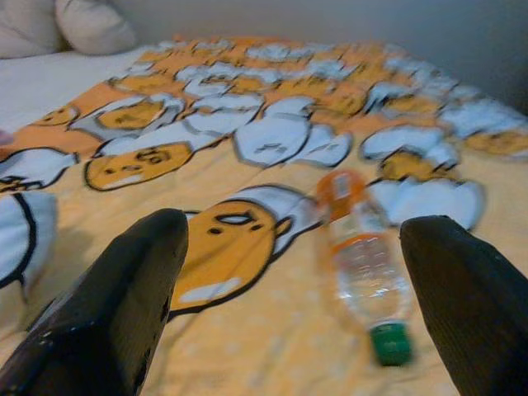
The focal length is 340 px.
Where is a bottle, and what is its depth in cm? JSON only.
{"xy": [373, 289], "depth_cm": 27.2}
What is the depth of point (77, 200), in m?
0.38
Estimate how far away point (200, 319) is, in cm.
25.8
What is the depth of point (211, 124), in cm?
55.2
